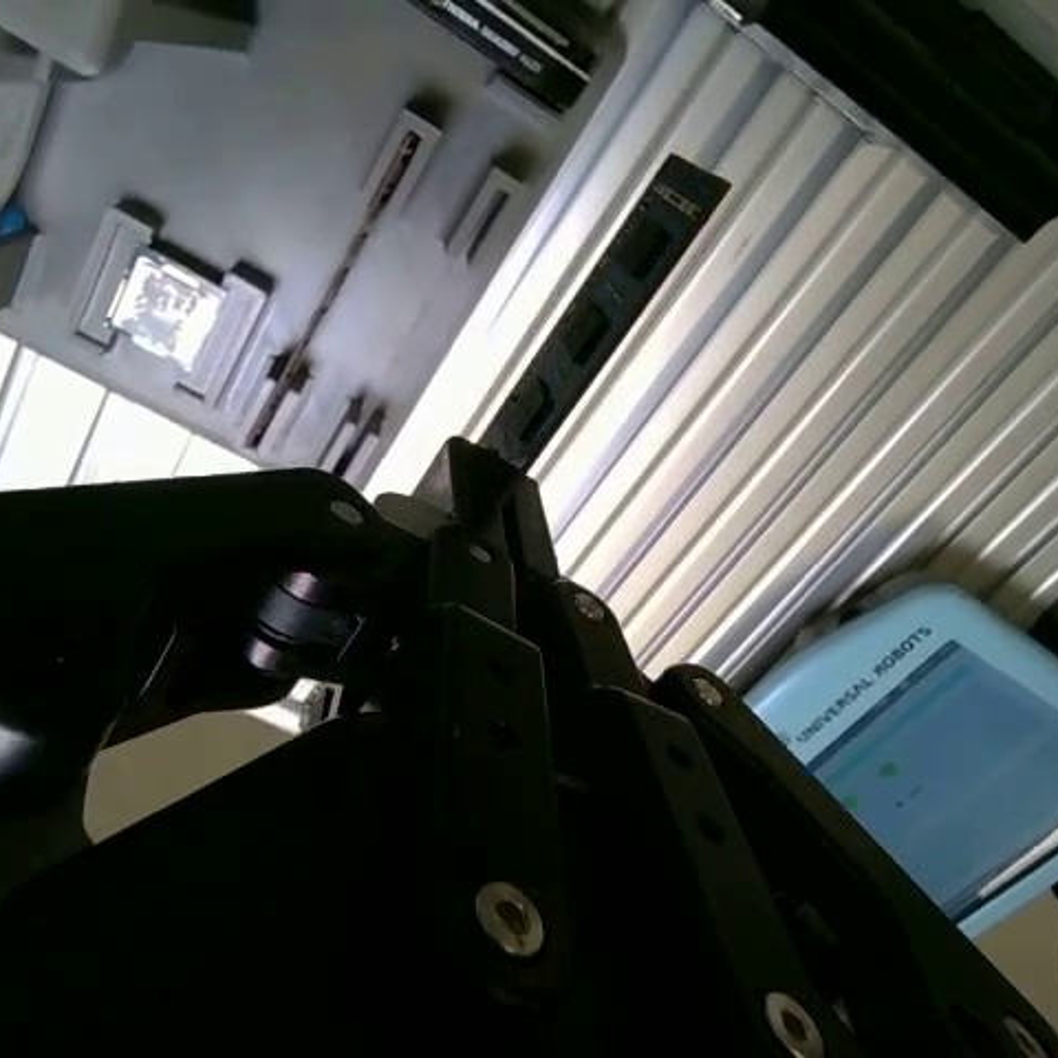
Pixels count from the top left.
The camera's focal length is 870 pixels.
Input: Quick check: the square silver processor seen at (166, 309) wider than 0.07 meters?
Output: No
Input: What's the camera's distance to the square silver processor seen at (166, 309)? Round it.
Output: ~34 centimeters
